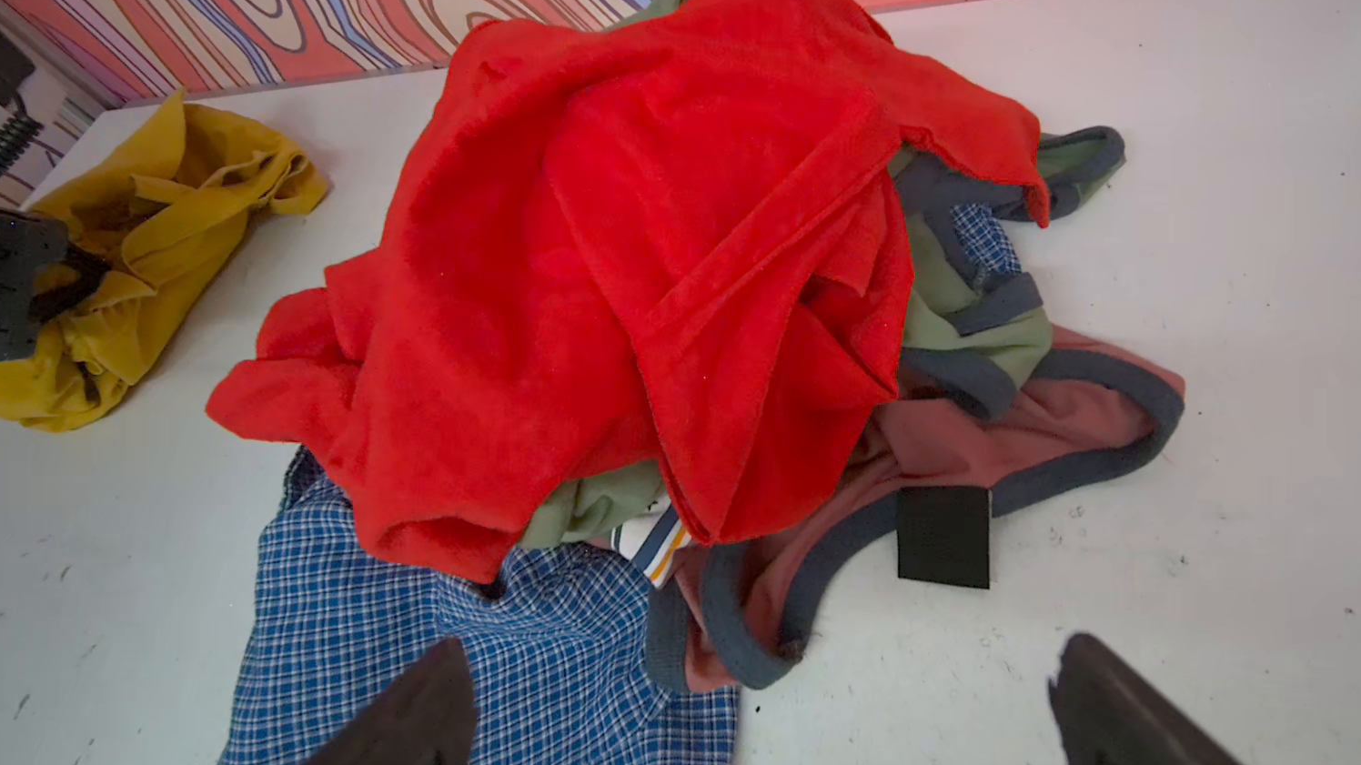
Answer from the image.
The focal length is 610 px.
Operator: What's the actual width across the plain black tag? Answer in millimetres.
Robot: 37
Operator: Compare the bright red cloth with the plain black tag: which one is closer to the camera?
Robot: bright red cloth
